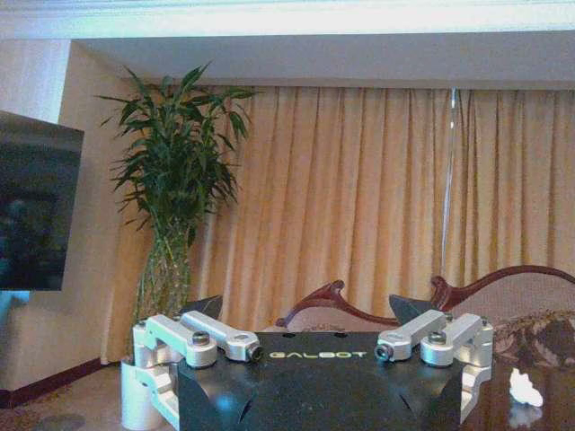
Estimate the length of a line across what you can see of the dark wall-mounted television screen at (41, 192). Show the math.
Physical size ≈ 93.7 cm
Edges: (41, 121), (41, 290)
Size in the image = 290 − 121 = 169 px
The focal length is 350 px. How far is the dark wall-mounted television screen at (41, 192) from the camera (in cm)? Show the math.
Distance from the camera = focal length × physical size ÷ size in the image = 350 × 93.7 ÷ 169 = 194.1 cm
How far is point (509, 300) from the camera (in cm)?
184.9
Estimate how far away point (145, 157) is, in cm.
202.4
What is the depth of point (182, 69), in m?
2.56
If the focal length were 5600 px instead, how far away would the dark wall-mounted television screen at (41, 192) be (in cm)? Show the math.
Distance from the camera = focal length × physical size ÷ size in the image = 5600 × 93.7 ÷ 169 = 3104.9 cm
